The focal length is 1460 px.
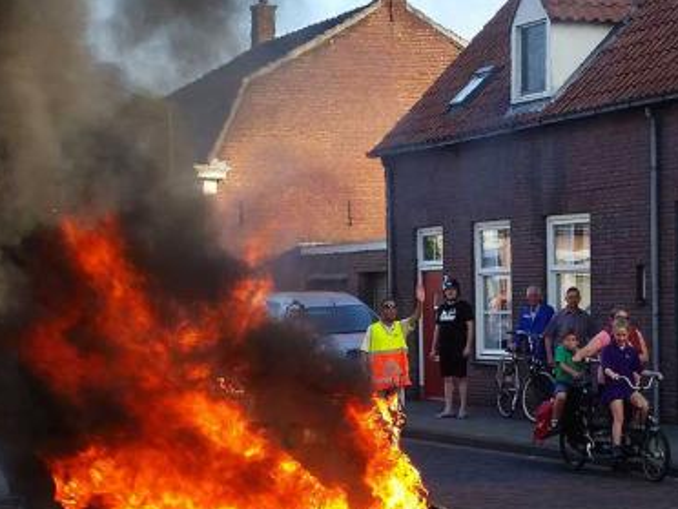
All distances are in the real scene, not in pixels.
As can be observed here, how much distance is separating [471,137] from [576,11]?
253 centimetres

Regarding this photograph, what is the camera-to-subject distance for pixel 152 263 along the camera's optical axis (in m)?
9.45

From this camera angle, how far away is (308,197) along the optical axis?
28.2 m

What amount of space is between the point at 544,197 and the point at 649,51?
255cm

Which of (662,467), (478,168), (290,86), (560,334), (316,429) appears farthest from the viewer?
(290,86)

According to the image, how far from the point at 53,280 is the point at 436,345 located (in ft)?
40.5

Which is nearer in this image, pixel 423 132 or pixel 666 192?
pixel 666 192

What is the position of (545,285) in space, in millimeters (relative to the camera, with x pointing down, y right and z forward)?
(465, 3045, 22142)

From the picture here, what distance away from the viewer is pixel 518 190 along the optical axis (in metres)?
22.6

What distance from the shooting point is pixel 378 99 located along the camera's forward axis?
3381 centimetres

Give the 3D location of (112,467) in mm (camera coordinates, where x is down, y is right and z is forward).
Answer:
(1343, -1423, 9091)

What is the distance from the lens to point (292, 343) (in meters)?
9.31

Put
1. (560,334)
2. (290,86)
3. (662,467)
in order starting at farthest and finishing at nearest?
(290,86) > (560,334) > (662,467)

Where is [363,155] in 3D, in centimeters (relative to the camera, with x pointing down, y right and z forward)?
(-215, 52, 3224)

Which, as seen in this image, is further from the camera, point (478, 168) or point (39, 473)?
point (478, 168)

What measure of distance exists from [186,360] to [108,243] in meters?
0.98

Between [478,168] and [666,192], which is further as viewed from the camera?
[478,168]

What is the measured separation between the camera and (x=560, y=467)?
15.7 metres

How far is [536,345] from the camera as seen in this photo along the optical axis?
20477 mm

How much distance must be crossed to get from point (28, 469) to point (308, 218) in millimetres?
15759

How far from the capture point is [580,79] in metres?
21.9

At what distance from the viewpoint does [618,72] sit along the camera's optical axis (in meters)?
21.2

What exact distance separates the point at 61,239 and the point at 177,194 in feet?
3.01
